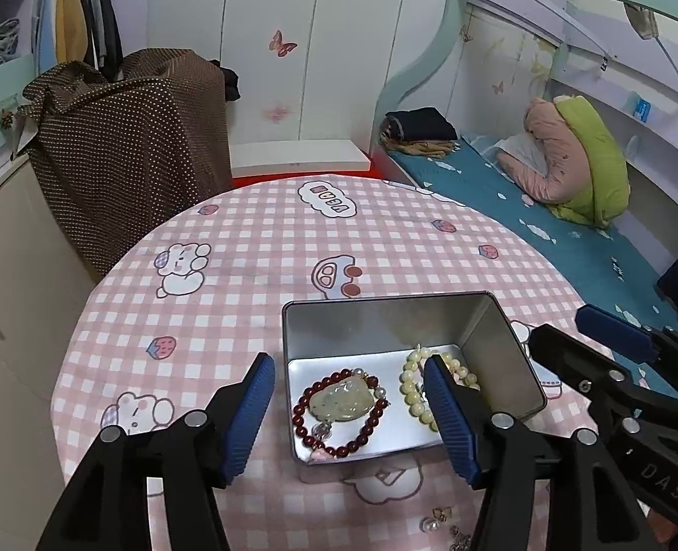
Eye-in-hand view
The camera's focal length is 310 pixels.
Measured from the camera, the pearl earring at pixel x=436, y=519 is 14.1 cm away.
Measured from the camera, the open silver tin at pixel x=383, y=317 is 19.8 cm away.
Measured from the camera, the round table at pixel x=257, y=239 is 32.3 cm away.
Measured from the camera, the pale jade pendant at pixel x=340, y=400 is 19.4 cm away.
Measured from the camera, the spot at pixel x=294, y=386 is 20.5 cm away.
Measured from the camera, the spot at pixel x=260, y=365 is 11.0 cm away.
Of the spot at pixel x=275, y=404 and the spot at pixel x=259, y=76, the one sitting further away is the spot at pixel x=259, y=76.
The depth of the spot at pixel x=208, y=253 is 29.9 cm.
